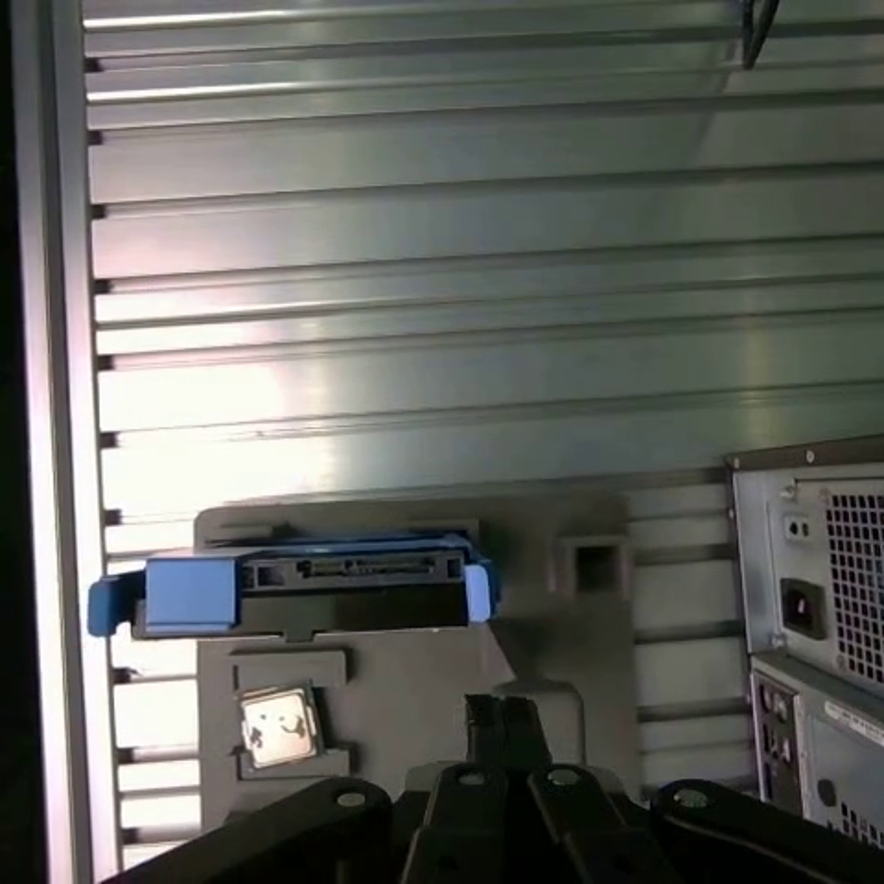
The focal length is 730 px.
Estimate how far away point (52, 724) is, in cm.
35.9
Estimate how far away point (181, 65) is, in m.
0.381
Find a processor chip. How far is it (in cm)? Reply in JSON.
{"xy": [279, 722], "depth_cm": 34.5}
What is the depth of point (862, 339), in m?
0.385
